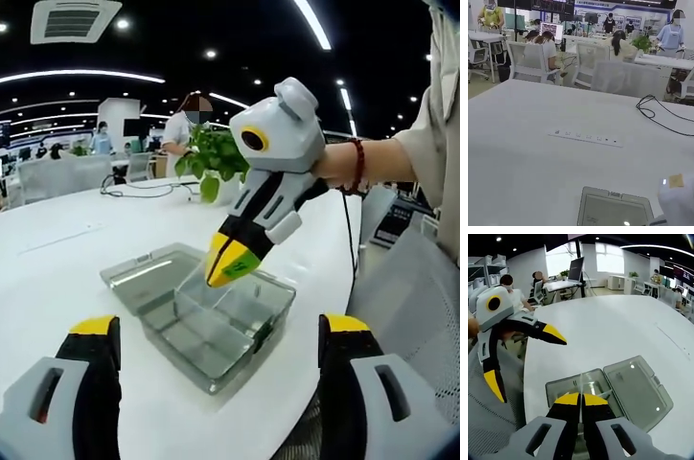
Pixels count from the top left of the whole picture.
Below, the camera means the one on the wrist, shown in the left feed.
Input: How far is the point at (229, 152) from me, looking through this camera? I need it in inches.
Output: 26.0
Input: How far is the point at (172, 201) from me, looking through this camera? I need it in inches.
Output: 30.1
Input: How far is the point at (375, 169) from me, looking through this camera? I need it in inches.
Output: 7.3
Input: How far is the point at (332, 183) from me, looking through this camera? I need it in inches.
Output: 8.0
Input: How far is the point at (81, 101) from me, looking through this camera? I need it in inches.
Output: 130.8
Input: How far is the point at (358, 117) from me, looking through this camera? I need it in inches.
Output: 142.6
